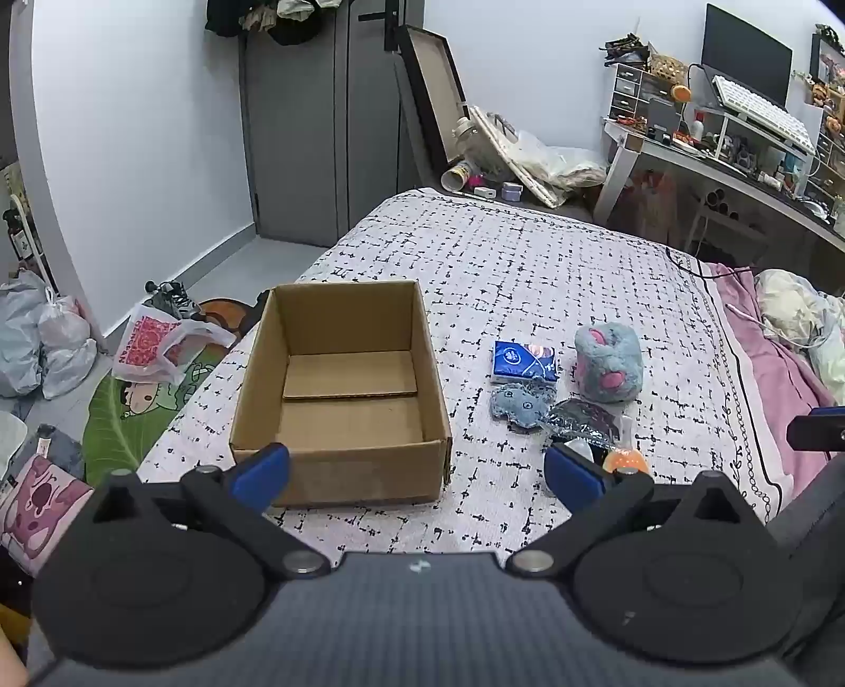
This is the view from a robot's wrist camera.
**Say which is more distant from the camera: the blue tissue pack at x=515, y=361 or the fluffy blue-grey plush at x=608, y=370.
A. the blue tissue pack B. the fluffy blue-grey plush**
A

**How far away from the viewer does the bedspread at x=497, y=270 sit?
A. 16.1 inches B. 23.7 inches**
B

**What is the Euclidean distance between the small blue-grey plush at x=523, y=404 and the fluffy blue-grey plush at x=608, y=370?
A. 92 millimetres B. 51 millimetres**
A

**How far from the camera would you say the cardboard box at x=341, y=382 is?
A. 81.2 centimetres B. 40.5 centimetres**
B

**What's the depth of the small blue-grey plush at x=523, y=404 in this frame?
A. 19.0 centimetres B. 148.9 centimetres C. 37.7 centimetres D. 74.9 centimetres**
C

